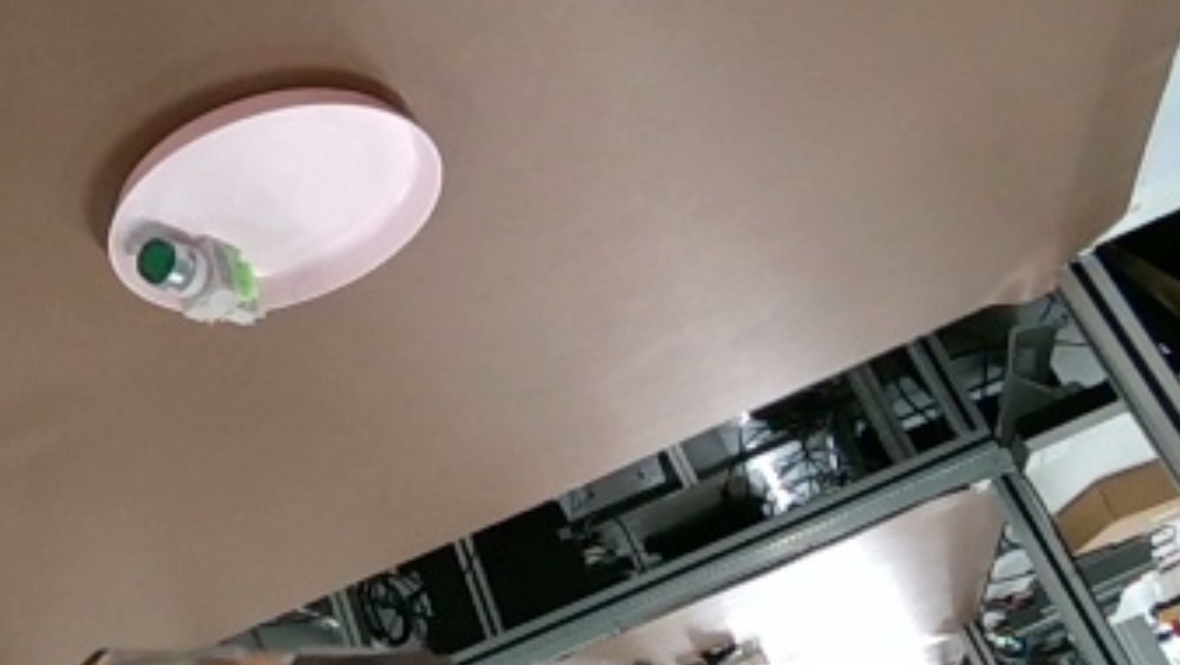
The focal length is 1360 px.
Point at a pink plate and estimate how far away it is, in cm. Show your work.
Pixel: (316, 180)
Edge pixels: (120, 201), (435, 201)
Span in pixels = 435 − 120 = 315 px
Actual span ≈ 17.6 cm
Depth = focal length × actual span / span in pixels = 1360 × 17.6 / 315 = 76.0 cm
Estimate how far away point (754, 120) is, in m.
0.83
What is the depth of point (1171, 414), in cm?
120.2
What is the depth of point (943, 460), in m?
1.89
